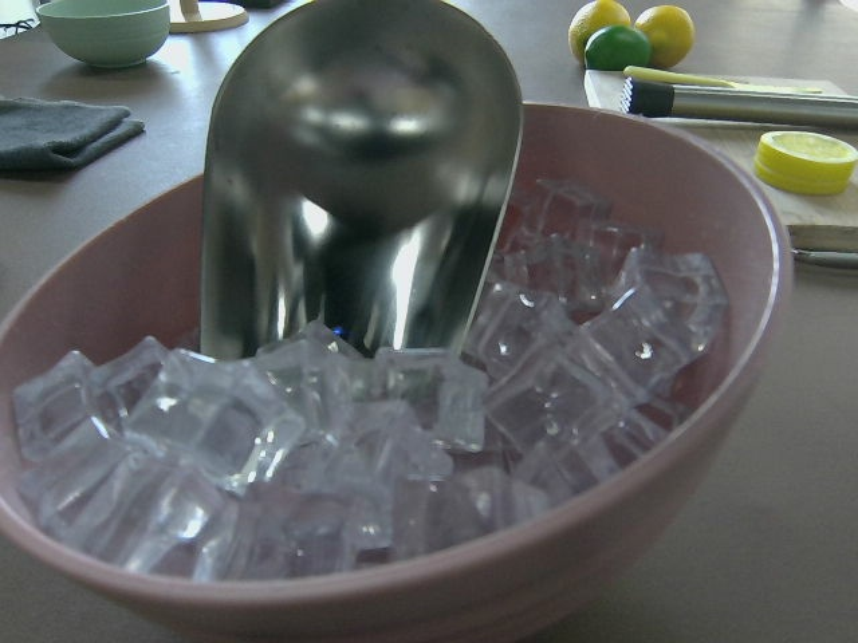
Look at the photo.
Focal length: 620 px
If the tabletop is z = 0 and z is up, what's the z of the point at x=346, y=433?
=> 3.0 inches
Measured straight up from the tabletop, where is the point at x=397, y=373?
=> 3.0 inches
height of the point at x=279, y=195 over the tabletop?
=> 4.1 inches
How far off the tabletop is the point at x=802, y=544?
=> 0.0 inches
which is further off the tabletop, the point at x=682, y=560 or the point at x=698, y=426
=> the point at x=698, y=426
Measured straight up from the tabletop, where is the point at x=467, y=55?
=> 5.4 inches
